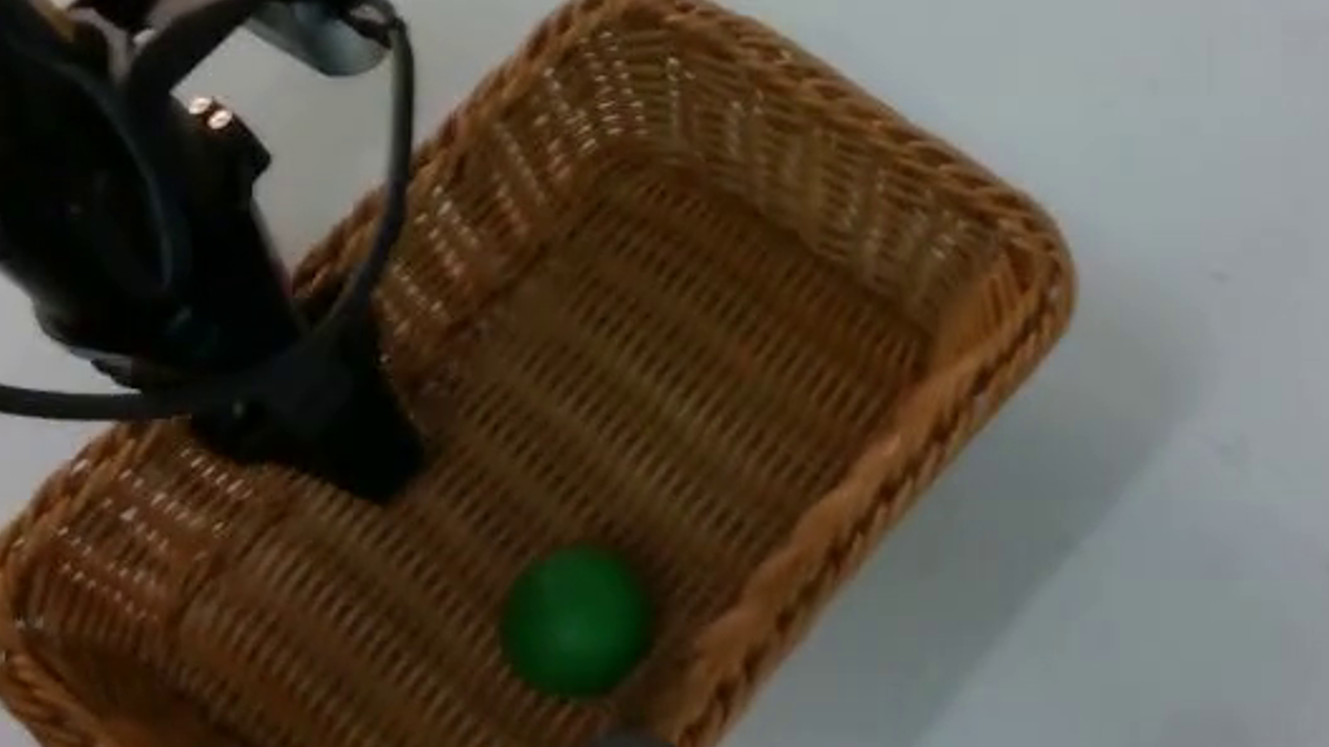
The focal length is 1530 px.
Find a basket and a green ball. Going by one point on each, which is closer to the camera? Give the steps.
Basket: at (707, 309), depth ≈ 52.7 cm
Green ball: at (578, 617), depth ≈ 45.3 cm
Comparison: 45.3 < 52.7
Closer to the camera: green ball
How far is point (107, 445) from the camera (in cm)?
45.0
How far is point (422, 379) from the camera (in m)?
0.517
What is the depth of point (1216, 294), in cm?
53.7
